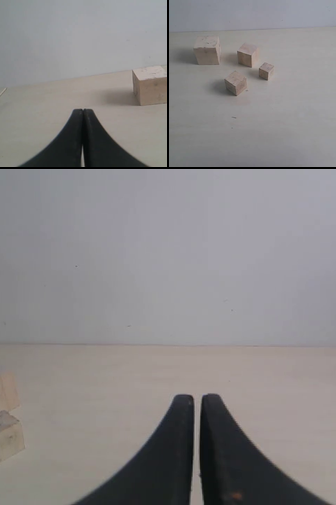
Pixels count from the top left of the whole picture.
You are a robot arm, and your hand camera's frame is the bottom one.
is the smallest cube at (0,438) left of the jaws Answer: Yes.
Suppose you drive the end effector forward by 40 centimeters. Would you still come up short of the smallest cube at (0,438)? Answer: No.
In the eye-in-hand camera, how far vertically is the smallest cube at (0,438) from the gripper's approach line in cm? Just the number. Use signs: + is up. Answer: -19.2
